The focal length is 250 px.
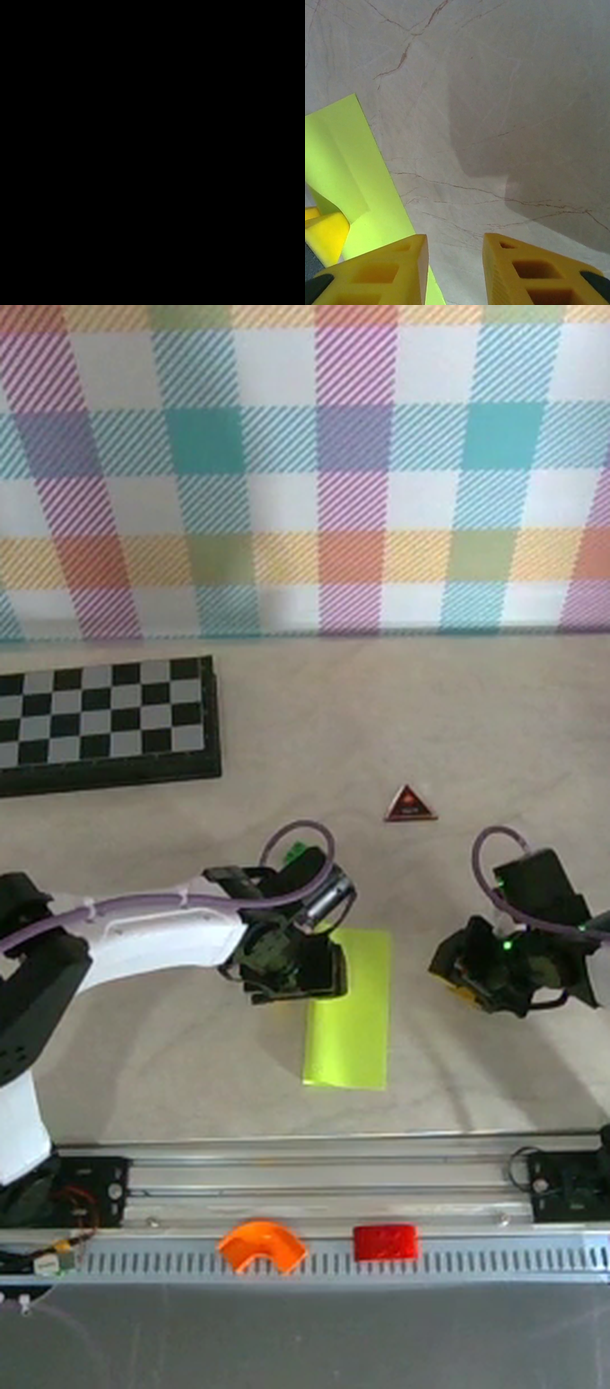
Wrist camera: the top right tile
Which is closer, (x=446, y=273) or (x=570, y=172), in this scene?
(x=570, y=172)

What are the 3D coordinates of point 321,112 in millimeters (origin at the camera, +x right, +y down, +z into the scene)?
(-86, -25, 154)

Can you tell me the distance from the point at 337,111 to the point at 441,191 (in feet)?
0.26

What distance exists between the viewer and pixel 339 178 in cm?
17.6

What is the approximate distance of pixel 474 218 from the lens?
116 mm

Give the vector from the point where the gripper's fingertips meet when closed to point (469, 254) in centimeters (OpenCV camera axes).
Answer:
(0.7, 1.7, 3.6)

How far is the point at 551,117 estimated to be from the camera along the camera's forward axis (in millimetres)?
78

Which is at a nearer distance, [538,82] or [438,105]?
[538,82]

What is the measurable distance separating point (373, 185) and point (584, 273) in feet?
0.41

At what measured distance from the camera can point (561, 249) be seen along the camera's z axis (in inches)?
3.79

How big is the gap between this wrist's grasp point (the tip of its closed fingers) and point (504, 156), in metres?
0.04

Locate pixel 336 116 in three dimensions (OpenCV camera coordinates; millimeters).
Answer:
(-72, -21, 146)

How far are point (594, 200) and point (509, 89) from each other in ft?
0.15

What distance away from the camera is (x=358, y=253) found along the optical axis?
8.20 inches

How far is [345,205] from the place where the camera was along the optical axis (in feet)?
0.60

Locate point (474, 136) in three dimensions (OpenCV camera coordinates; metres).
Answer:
(0.006, -0.006, 0.097)

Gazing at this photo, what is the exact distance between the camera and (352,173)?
0.532 feet

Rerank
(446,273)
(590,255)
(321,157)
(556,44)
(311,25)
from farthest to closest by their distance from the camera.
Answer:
1. (321,157)
2. (446,273)
3. (311,25)
4. (590,255)
5. (556,44)

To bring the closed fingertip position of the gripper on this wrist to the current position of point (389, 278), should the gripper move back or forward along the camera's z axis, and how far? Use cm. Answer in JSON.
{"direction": "back", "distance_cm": 2.1}

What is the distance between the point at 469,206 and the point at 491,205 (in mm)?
12

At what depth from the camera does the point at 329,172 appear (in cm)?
18.2

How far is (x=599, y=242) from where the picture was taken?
8.6 centimetres

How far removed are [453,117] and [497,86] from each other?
0.02 meters

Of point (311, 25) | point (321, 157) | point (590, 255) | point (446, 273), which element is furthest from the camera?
point (321, 157)

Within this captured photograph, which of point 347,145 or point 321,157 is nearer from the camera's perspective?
point 347,145

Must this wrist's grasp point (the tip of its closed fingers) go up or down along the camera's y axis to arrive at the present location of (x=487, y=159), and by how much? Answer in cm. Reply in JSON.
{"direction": "up", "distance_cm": 3.3}

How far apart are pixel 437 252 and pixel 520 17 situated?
4.95 inches
